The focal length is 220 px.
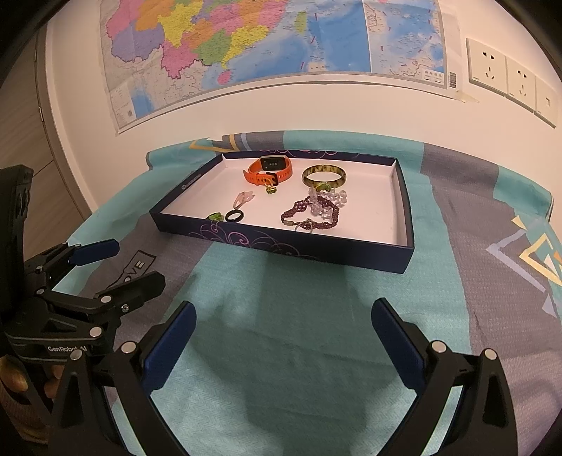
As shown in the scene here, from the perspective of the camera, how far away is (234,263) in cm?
20.0

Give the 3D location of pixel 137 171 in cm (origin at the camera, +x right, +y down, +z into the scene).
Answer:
(-52.6, -25.7, 62.2)

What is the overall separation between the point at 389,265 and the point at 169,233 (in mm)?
255

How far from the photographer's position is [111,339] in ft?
0.236

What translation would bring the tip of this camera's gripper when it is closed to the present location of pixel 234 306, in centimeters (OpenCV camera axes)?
(-4.0, 1.5, 3.7)

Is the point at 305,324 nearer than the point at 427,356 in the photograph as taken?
No

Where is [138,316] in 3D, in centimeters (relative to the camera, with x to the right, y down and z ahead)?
(-13.7, 7.1, 16.4)

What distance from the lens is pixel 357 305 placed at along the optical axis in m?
0.151

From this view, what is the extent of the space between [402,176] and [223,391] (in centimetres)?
28.2

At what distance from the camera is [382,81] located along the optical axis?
0.823 feet

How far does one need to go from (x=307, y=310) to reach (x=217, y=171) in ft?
0.989

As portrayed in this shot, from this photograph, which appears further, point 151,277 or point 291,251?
point 291,251

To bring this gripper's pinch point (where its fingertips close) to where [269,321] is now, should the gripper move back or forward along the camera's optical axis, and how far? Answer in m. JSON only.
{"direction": "forward", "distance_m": 0.023}

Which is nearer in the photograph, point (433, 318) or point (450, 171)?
point (433, 318)

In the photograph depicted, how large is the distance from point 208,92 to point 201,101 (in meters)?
0.032

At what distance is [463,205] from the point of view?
0.214 metres

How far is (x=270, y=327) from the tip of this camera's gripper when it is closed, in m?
0.034

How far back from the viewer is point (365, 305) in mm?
150

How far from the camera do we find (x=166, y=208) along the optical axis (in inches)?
10.48

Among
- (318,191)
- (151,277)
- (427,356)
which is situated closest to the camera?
(427,356)

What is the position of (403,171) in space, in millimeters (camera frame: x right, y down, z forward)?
(191, -112, 289)

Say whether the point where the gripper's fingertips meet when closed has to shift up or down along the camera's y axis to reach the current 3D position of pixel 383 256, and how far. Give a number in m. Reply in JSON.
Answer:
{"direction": "up", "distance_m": 0.025}

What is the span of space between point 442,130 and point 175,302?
455 mm

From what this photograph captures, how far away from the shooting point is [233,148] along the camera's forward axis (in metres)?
0.419

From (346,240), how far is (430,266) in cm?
9.0

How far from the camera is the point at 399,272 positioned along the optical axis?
16.2 centimetres

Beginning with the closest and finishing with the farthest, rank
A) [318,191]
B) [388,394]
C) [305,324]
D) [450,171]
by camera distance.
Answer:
[388,394] < [305,324] < [318,191] < [450,171]
